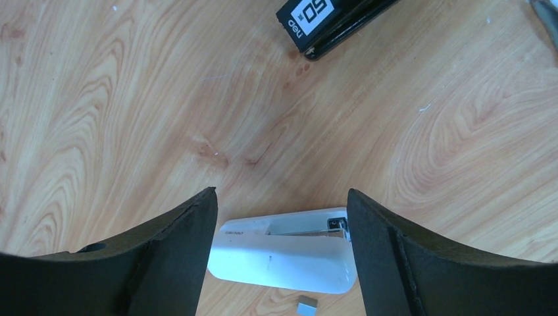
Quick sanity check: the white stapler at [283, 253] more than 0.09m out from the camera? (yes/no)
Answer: yes
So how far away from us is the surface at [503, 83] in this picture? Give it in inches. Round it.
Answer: 6in
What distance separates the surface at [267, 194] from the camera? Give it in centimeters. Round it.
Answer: 21cm
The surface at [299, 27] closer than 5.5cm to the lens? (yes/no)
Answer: no
